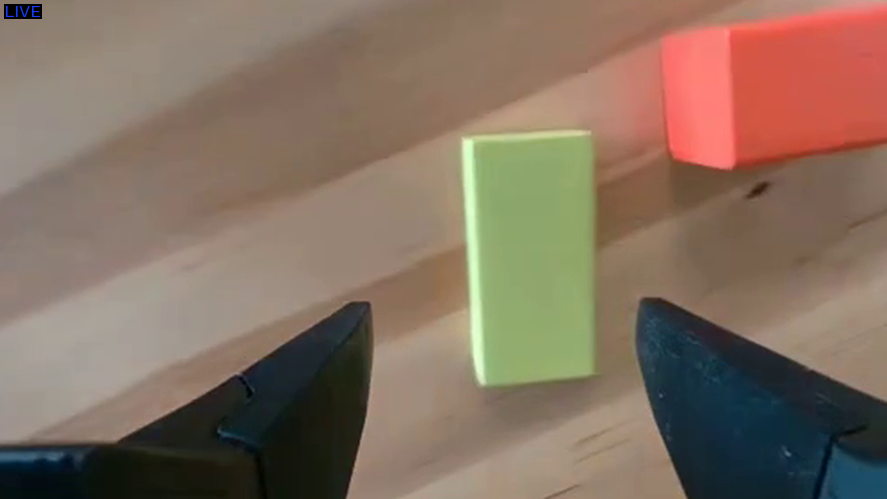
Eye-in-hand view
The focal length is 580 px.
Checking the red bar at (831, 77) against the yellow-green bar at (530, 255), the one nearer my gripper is the yellow-green bar.
